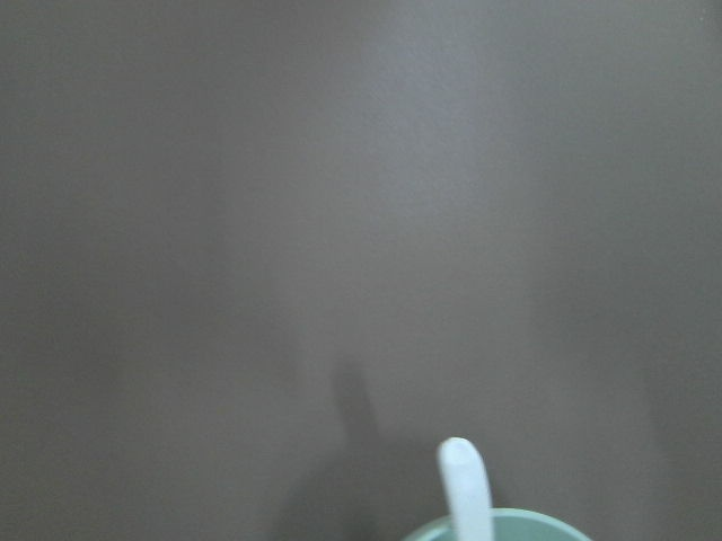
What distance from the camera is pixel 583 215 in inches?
13.10

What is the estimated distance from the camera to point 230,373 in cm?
26.7

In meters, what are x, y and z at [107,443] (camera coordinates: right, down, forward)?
(-0.120, 0.081, 0.249)

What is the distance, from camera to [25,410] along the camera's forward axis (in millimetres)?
245

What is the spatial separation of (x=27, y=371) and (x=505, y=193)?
0.277 meters

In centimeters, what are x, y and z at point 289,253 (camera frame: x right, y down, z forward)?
(-4.0, -1.1, 28.8)

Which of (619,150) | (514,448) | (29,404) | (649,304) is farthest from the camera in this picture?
(619,150)

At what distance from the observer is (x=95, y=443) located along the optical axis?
0.247 metres

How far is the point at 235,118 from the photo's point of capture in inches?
11.79

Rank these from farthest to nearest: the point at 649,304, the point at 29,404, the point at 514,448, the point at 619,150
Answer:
the point at 619,150, the point at 649,304, the point at 514,448, the point at 29,404

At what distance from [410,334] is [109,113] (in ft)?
0.669

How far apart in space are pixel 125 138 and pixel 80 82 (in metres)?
0.040

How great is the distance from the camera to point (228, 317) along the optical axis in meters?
0.273

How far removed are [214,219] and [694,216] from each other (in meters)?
0.310

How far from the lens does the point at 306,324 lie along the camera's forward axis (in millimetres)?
281

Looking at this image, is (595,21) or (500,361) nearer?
(500,361)

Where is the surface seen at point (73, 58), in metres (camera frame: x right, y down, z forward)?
(-0.159, -0.119, 0.288)

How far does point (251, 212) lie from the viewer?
0.289 m

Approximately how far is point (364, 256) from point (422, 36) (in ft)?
0.504

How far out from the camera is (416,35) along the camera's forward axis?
1.106 ft

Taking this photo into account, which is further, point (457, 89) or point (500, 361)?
point (457, 89)

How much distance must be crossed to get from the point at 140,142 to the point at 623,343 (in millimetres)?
302

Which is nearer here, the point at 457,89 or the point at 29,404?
the point at 29,404
